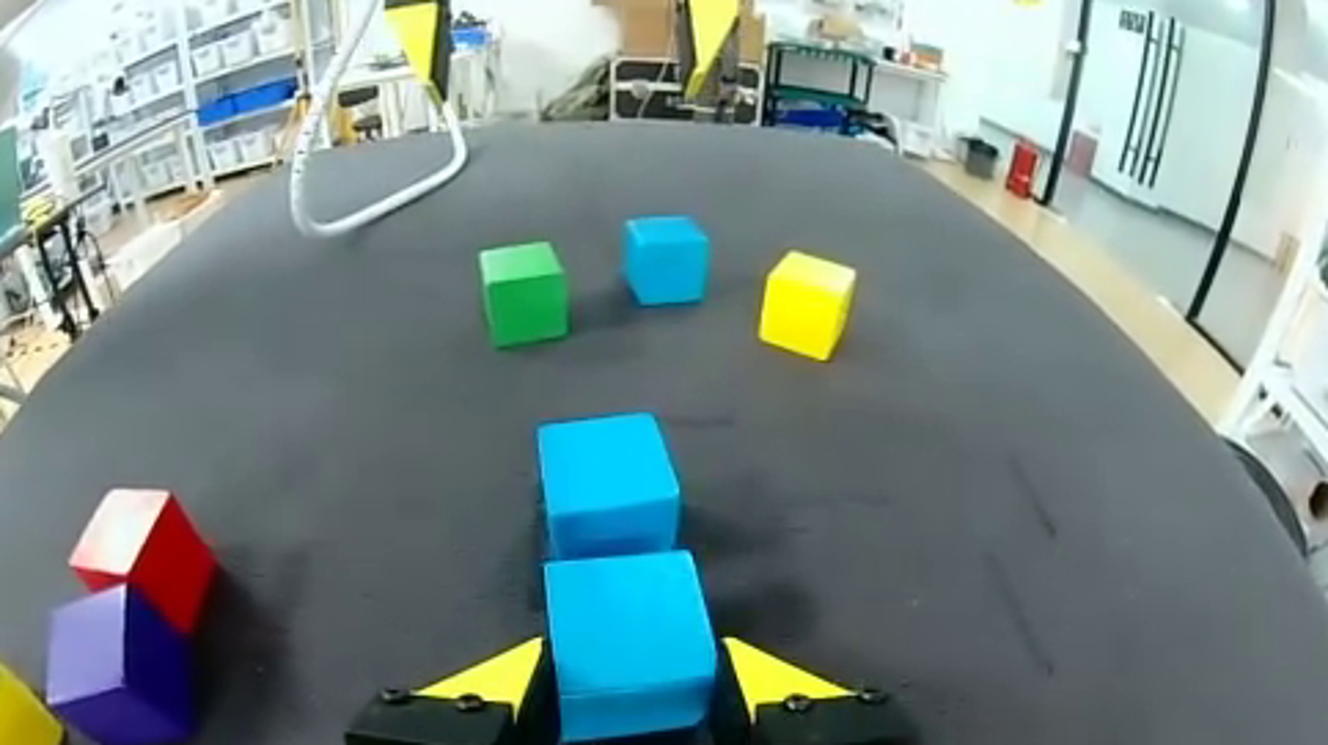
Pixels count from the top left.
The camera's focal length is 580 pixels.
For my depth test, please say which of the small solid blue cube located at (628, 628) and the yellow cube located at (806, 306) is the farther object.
yellow cube
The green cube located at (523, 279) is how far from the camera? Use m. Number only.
0.208
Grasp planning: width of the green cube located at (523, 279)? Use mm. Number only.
31
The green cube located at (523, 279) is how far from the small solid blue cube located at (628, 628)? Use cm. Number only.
14.7
